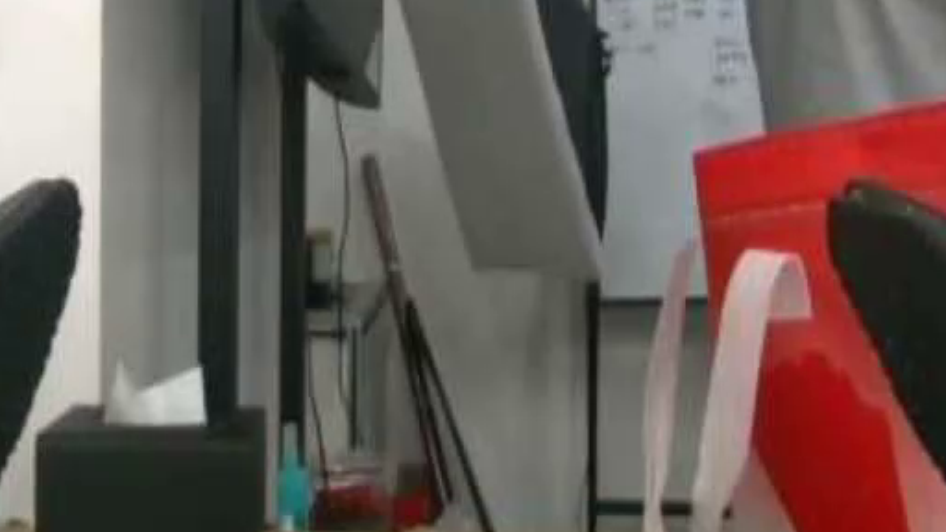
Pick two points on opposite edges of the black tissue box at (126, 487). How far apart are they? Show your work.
Physical size ≈ 20.6 cm
Edge pixels: (36, 487), (265, 487)
Size in pixels = 265 - 36 = 229 px
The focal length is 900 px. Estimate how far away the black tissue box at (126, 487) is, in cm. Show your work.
Depth = focal length × physical size / size in pixels = 900 × 20.6 / 229 = 81.0 cm
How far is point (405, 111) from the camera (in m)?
3.28
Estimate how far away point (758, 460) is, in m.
0.41
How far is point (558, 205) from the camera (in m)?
1.88
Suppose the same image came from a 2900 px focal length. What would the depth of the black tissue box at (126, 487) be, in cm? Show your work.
Depth = focal length × physical size / size in pixels = 2900 × 20.6 / 229 = 260.9 cm
